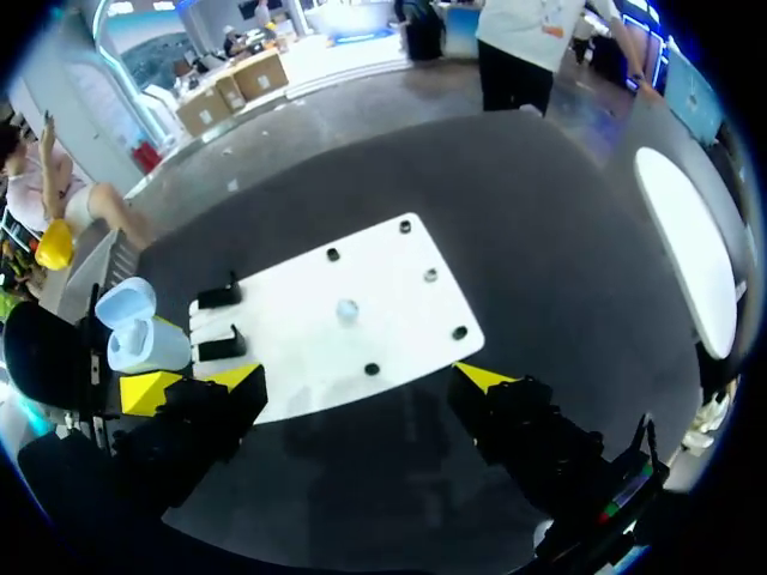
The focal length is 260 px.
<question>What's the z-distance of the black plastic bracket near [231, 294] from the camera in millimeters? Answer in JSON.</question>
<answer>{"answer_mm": 238}</answer>
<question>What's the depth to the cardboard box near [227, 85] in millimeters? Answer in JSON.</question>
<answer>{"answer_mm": 1748}</answer>
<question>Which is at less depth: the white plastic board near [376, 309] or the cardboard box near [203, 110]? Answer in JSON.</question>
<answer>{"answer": "white plastic board"}</answer>
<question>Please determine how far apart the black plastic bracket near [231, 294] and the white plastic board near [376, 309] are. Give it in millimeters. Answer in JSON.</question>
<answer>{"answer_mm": 151}</answer>
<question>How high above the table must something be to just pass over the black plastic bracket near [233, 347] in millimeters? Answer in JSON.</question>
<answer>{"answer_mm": 30}</answer>
